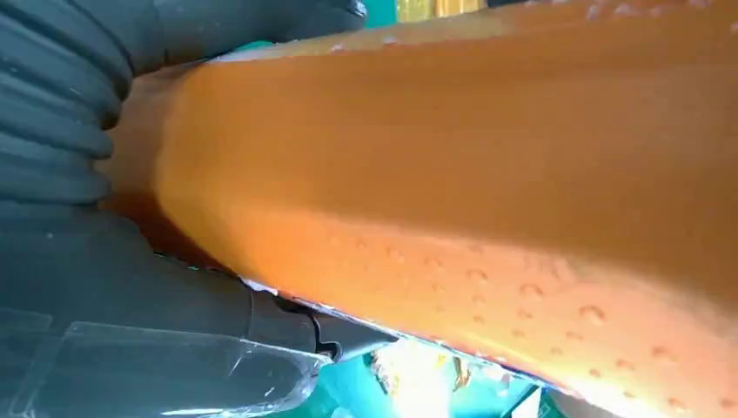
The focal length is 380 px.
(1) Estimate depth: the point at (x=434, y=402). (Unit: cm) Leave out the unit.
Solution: 51.5
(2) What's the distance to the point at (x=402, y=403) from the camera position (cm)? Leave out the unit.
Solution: 47.0
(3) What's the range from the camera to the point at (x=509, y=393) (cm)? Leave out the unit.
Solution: 65.8
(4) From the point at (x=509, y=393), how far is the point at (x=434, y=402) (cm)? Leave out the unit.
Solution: 21.9
